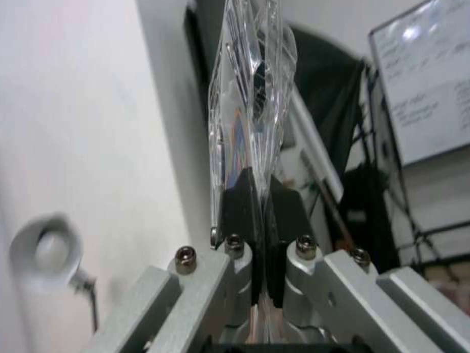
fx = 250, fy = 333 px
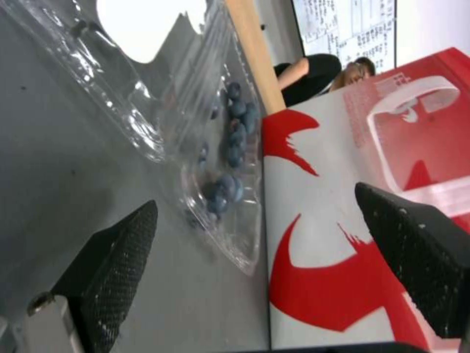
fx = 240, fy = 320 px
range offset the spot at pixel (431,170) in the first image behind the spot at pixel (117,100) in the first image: 141 centimetres.
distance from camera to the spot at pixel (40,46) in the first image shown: 86 centimetres.
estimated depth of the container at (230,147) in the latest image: 27 centimetres.
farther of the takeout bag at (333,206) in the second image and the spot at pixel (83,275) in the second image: The takeout bag at (333,206) in the second image.
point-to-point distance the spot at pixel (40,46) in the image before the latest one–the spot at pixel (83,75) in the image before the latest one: 19 centimetres.
